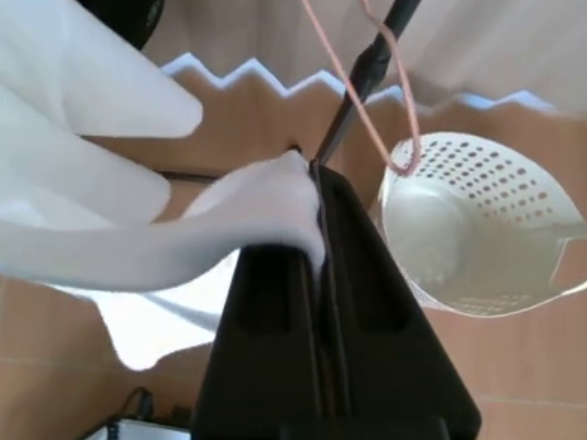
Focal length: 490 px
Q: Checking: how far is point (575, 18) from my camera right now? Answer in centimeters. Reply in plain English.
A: Point (575, 18) is at a depth of 103.6cm.
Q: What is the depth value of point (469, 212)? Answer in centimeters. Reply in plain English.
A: From the viewpoint of this photo, point (469, 212) is 133.3cm away.
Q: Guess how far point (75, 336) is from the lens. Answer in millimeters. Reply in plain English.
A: From the lens, point (75, 336) is about 1197mm away.
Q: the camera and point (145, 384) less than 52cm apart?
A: No.
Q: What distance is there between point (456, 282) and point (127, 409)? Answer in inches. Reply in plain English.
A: Point (127, 409) lies at a distance from point (456, 282) of about 33.3in.
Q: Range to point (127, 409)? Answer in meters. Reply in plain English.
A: In camera coordinates, point (127, 409) has a depth of 0.992m.
